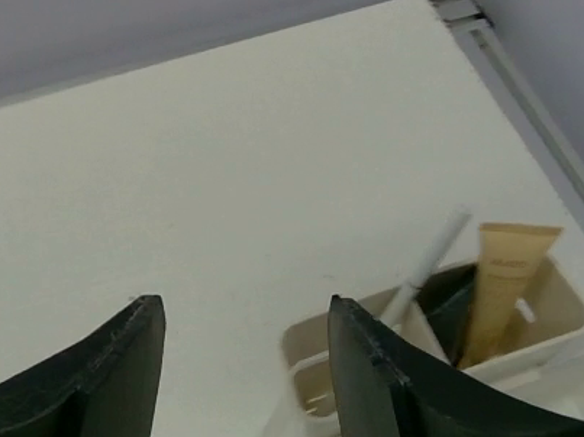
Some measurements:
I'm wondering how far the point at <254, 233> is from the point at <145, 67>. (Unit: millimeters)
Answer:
198mm
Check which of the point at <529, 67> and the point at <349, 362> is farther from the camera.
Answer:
the point at <529, 67>
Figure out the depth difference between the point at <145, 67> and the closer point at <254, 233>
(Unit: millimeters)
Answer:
86mm
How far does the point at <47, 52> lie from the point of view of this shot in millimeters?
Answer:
490mm
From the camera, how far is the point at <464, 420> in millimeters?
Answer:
71mm
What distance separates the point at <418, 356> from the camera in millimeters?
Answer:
102mm
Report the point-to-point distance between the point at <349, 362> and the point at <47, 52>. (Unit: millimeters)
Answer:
473mm
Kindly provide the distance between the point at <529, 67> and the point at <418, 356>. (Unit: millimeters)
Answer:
484mm
